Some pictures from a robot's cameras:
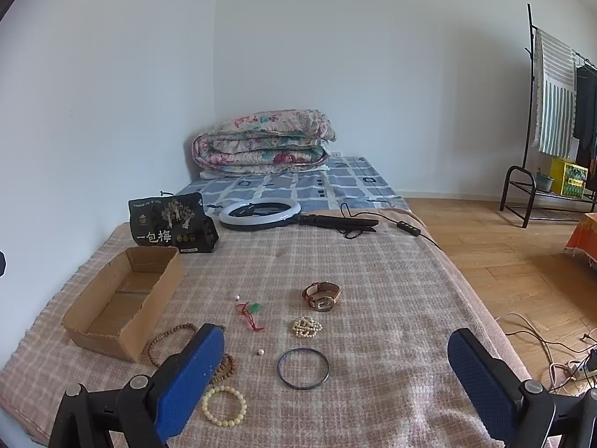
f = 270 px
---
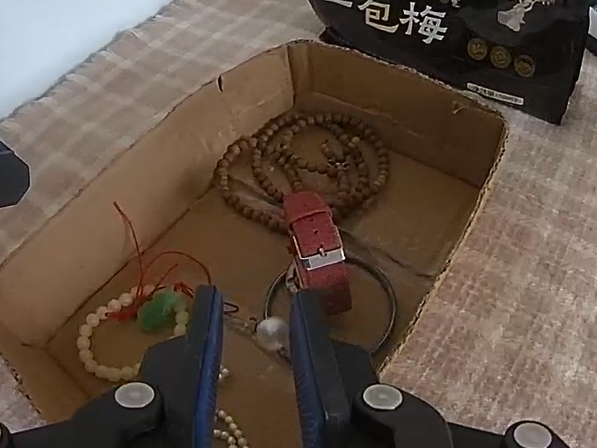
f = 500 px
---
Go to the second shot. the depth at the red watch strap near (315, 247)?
Approximately 8.6 inches.
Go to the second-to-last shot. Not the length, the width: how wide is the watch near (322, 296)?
2.5 inches wide.
